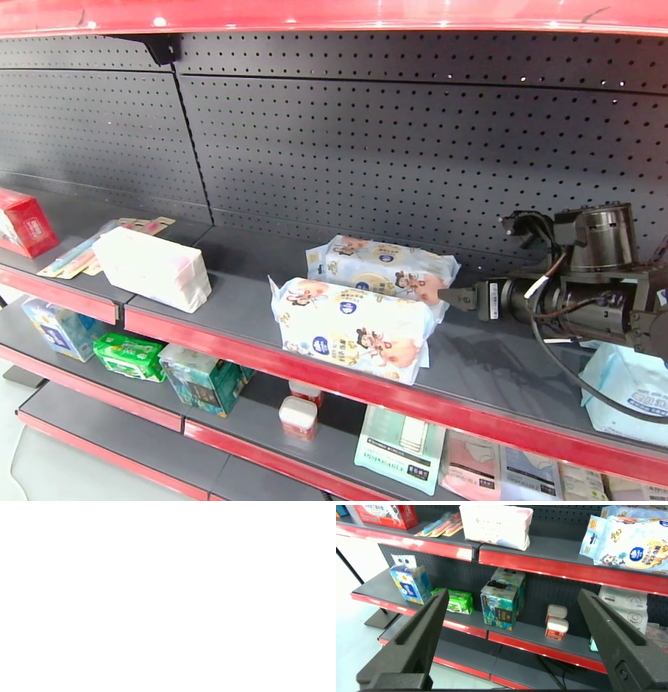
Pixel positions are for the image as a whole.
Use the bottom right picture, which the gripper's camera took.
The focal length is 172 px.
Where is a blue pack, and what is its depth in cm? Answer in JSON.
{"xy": [408, 582], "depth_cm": 75.6}
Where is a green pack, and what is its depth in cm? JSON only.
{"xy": [458, 601], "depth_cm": 75.2}
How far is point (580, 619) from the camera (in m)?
0.773
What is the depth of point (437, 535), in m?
0.542
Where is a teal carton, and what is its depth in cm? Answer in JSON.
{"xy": [503, 598], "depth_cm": 63.4}
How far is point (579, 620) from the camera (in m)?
0.774
